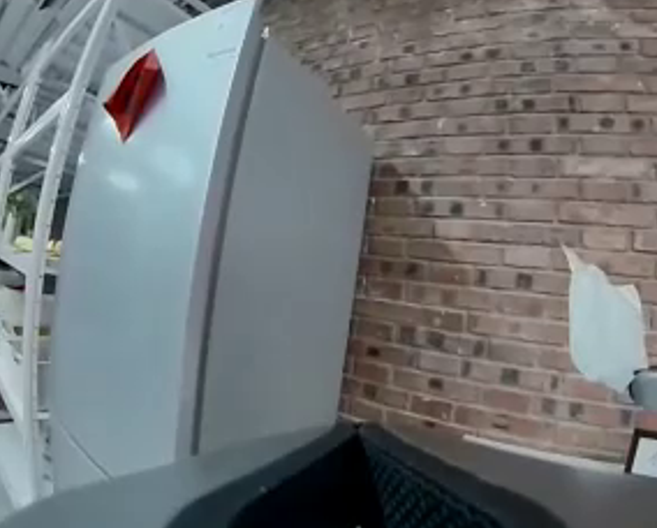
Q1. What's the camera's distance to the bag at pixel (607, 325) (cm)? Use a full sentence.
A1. The bag at pixel (607, 325) lies at roughly 19 centimetres from the camera.

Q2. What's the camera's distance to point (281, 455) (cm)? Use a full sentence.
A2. Point (281, 455) lies at roughly 9 centimetres from the camera.

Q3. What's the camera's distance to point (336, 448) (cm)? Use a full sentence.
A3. Point (336, 448) lies at roughly 9 centimetres from the camera.

